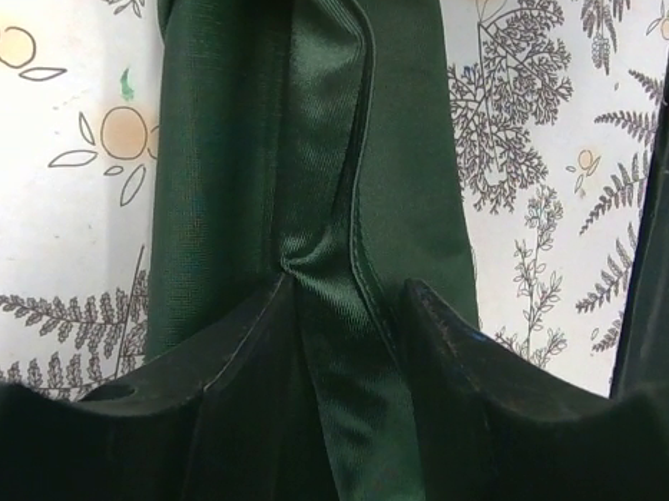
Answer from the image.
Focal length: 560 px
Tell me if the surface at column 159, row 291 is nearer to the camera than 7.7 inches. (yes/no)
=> Yes
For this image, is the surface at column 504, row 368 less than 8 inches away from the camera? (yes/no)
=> Yes
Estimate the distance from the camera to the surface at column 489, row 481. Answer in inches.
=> 2.4
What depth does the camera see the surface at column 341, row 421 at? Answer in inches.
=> 5.9
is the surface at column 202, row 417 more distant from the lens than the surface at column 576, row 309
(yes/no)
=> No
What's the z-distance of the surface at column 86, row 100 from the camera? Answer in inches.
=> 5.2
